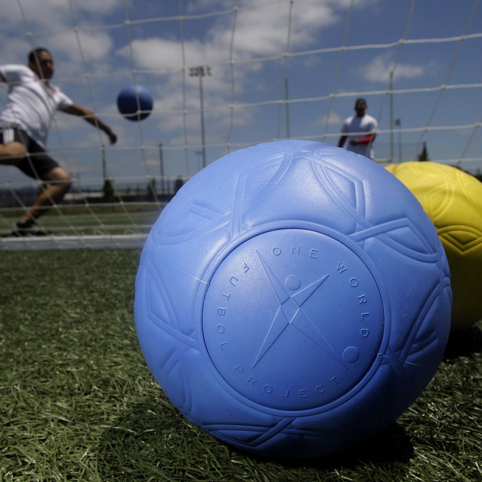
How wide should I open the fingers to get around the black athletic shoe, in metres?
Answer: 0.11 m
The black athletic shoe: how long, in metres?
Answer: 0.27 m
